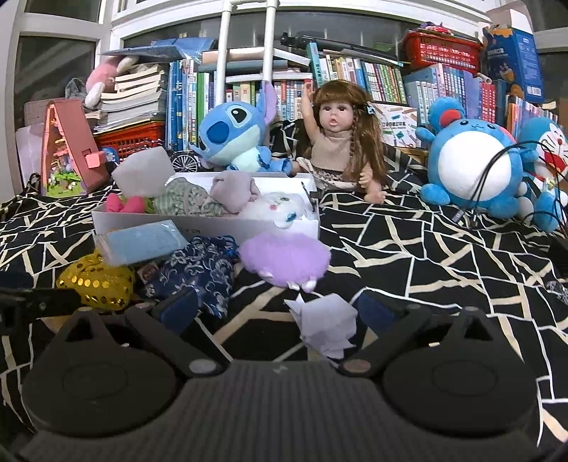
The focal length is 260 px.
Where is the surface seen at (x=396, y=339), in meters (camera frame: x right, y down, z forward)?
(0.033, 0.032, 0.065)

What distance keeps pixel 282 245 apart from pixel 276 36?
805mm

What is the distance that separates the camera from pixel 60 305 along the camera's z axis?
0.127 m

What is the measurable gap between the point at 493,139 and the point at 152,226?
0.529 m

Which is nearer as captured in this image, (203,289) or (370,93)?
(203,289)

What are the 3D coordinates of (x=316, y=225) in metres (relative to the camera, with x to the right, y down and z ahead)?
(0.036, -0.002, 0.270)

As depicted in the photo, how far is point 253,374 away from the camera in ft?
0.174

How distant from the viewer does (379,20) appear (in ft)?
1.991

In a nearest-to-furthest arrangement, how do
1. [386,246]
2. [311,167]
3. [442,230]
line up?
[386,246]
[442,230]
[311,167]

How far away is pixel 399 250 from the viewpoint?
27.7 cm

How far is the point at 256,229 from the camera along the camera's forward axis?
271mm

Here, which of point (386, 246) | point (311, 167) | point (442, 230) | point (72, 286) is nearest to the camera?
point (72, 286)

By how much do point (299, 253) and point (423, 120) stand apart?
510 mm

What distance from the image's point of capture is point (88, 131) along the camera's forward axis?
503 millimetres

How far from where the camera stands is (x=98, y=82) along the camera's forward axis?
501mm

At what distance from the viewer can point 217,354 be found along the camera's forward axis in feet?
0.498

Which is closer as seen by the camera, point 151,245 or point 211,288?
point 211,288

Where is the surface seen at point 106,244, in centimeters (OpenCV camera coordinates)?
(-14.2, 1.4, 18.2)

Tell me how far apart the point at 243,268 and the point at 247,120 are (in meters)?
0.321

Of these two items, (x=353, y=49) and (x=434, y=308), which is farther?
(x=353, y=49)

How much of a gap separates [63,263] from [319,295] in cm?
28.9

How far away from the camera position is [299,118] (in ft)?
1.731

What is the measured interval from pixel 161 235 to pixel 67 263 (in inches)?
5.69
